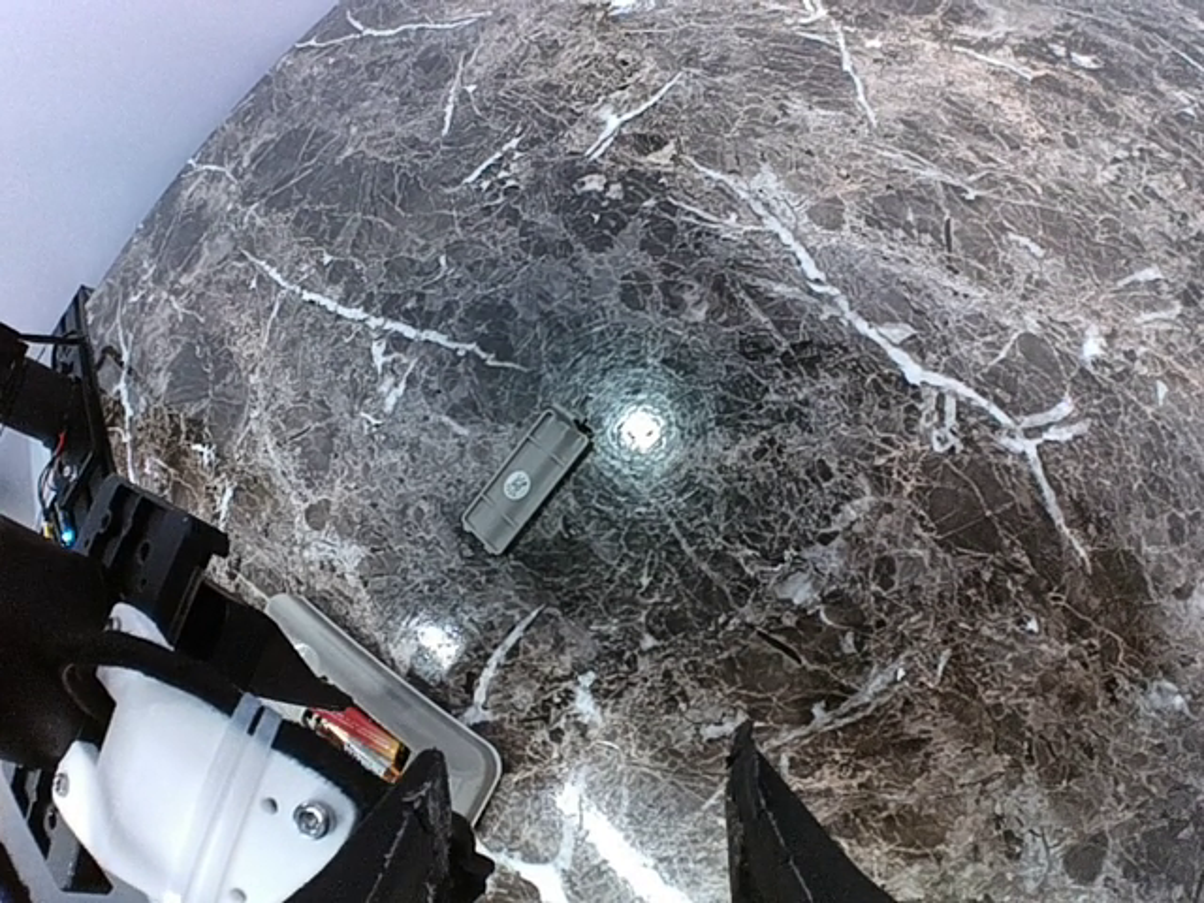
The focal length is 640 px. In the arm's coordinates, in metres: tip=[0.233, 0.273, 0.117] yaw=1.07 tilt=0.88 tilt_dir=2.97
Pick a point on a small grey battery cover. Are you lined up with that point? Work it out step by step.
Small grey battery cover: pixel (554, 443)
Where the gripper would land if lowered straight down: (711, 734)
Error right in the picture ~ -0.055 m
Error up in the picture ~ 0.107 m
Picture right, in the arm's axes = (cos(yaw), sin(yaw)) = (cos(1.07), sin(1.07)) = (0.480, 0.877)
Picture up, in the arm's axes = (-sin(yaw), cos(yaw)) = (-0.877, 0.480)
Move = error right * picture right + error up * picture up = -0.055 * (0.480, 0.877) + 0.107 * (-0.877, 0.480) = (-0.120, 0.003) m
Goal = tip + move = (0.233, 0.273) + (-0.120, 0.003) = (0.113, 0.276) m
Length of the move = sqrt((-0.120)**2 + 0.003**2) = 0.120 m
Lined up (within 0.02 m)? 0.120 >= 0.02, so no
